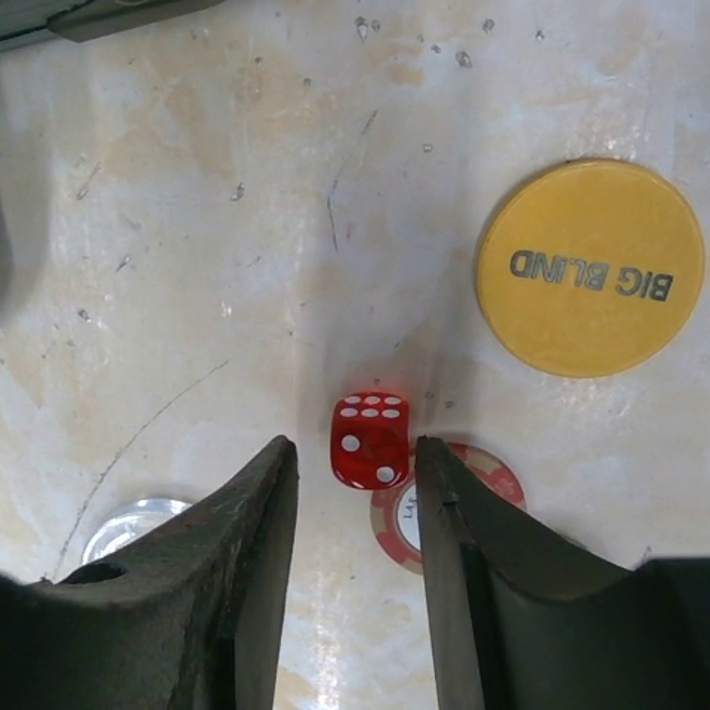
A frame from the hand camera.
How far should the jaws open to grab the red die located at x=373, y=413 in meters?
0.017 meters
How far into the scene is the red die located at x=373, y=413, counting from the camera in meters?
0.145 meters
